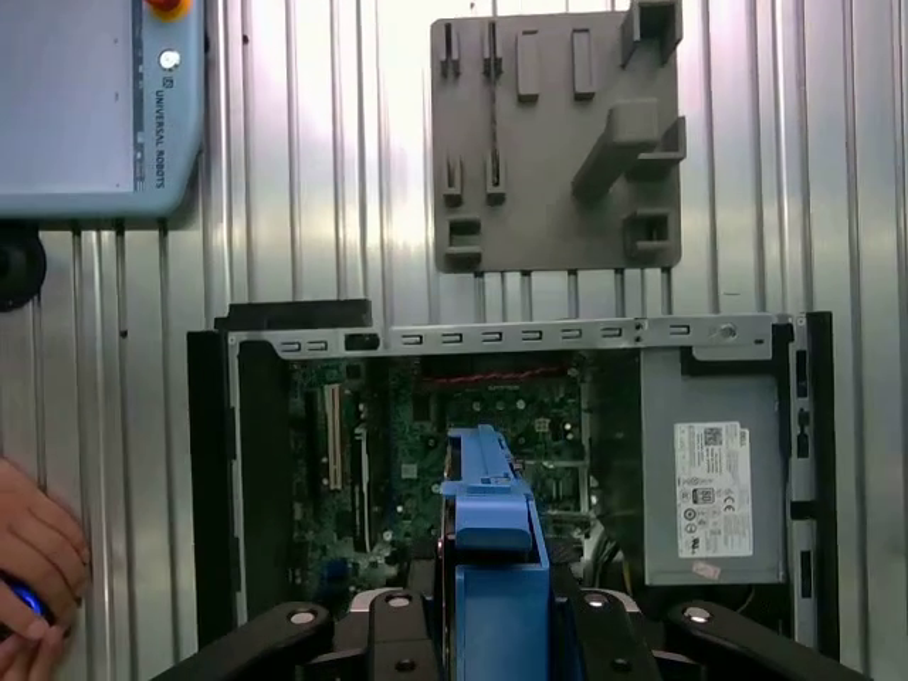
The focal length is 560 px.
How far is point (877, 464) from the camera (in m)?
0.467
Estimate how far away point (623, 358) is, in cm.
36.1
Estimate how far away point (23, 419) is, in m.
0.509
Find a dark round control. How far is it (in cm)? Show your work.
Location: (23, 261)
Edges: (23, 227), (23, 305)
Apparent size = 305 - 227 = 78 px
Actual size ≈ 7.0 cm
Depth = focal length * actual size / apparent size = 560 * 7.0 / 78 = 50.3 cm
